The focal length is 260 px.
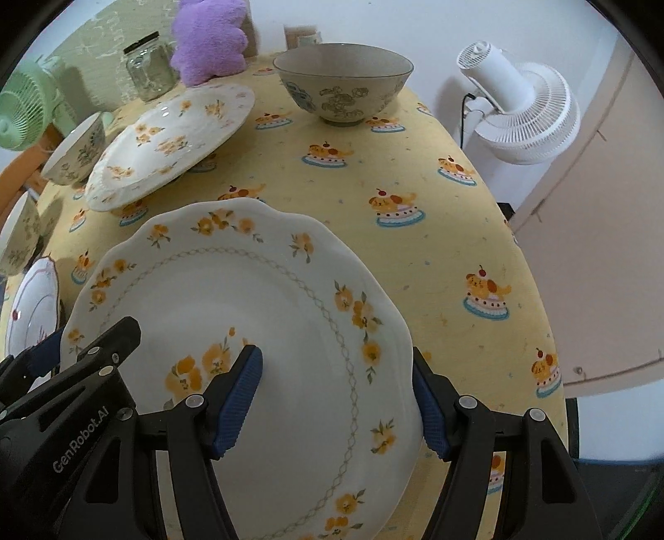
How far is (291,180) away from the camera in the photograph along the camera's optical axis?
0.607 feet

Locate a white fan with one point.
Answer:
(527,111)

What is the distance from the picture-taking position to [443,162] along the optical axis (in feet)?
0.648

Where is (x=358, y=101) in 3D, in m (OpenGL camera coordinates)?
(0.022, 0.146, -0.164)

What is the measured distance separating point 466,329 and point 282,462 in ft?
0.422

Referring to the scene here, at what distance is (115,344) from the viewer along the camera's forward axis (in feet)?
0.295

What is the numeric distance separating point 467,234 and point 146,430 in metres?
0.212

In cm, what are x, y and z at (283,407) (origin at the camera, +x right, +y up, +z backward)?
(-2.3, -6.1, -11.6)

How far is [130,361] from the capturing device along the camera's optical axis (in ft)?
0.394

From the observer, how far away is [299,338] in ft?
0.409

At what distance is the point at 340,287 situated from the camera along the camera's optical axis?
0.116 meters

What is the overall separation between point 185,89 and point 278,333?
463mm

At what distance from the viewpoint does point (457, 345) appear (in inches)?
5.35

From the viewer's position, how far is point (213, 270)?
139mm

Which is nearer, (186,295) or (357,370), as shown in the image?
(357,370)

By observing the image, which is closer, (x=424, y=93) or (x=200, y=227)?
(x=200, y=227)

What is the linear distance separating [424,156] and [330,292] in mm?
167

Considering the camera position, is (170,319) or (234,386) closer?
(234,386)
